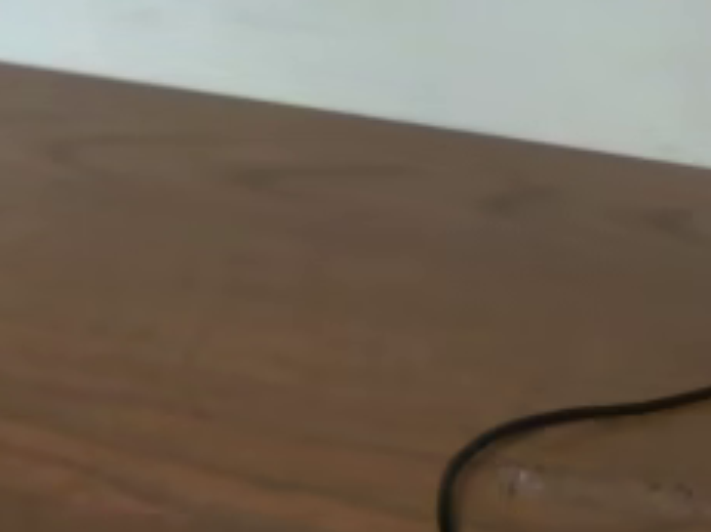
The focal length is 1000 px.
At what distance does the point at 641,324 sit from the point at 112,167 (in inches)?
11.27

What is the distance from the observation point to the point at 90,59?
64.2cm

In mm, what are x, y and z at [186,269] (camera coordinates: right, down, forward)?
(-75, 1, 460)

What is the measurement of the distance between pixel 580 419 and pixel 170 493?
157mm

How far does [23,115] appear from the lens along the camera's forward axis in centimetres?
58.6

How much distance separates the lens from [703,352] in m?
0.432

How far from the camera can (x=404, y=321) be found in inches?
17.24

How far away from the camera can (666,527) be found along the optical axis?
0.339m

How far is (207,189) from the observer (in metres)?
0.530

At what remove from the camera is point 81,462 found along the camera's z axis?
13.79 inches

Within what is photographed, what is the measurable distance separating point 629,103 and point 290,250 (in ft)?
0.798

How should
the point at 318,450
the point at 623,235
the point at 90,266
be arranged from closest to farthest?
the point at 318,450, the point at 90,266, the point at 623,235

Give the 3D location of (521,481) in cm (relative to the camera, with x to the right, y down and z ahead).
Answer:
(6.0, 7.7, 35.5)

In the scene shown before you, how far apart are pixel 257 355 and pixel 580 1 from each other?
0.299 meters

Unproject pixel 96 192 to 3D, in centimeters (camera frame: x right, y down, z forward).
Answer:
(-12.9, -3.7, 51.7)

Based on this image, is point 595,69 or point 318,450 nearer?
point 318,450

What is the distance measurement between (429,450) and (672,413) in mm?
104

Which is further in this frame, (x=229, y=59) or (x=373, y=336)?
(x=229, y=59)

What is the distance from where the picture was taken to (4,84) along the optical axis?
2.042 feet

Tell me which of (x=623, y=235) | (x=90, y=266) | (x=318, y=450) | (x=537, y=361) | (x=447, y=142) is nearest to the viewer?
(x=318, y=450)

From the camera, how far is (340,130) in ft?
1.987

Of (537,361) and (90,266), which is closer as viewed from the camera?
(537,361)

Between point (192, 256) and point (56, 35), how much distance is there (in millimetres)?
243
